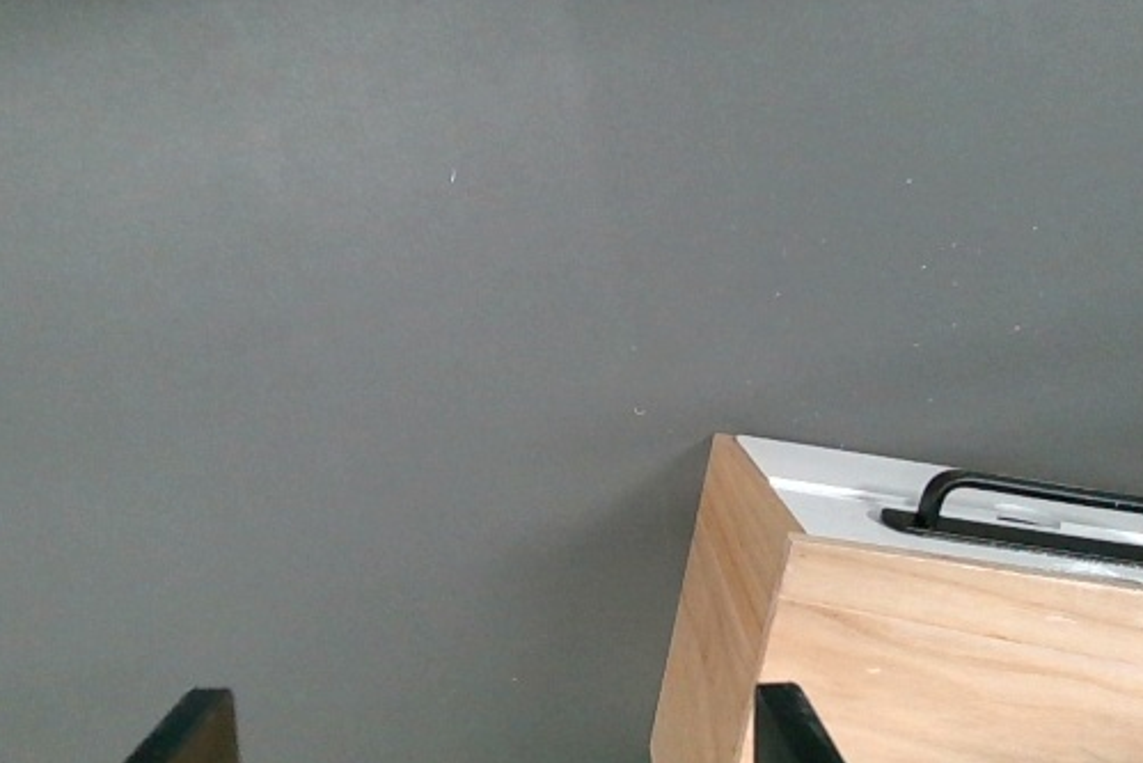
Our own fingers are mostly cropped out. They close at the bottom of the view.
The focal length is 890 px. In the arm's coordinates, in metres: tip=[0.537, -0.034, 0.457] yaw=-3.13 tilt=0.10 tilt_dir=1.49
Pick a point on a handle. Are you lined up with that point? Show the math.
Handle: pixel (926, 518)
Spot straight below the gripper: (546, 370)
Error right in the picture ≈ 0.205 m
Error up in the picture ≈ -0.060 m
Picture right, in the arm's axes = (cos(yaw), sin(yaw)) = (cos(-3.13), sin(-3.13)) = (-1.000, -0.012)
Picture up, in the arm's axes = (-sin(yaw), cos(yaw)) = (0.012, -1.000)
Move = error right · picture right + error up · picture up = 0.205 · (-1.000, -0.012) + (-0.060) · (0.012, -1.000) = (-0.206, 0.058) m
New position = tip + move = (0.537, -0.034) + (-0.206, 0.058) = (0.331, 0.024) m
Length of the move = √((-0.206)² + 0.058²) = 0.214 m
Lined up (within 0.02 m)? 0.214 ≥ 0.02, so no
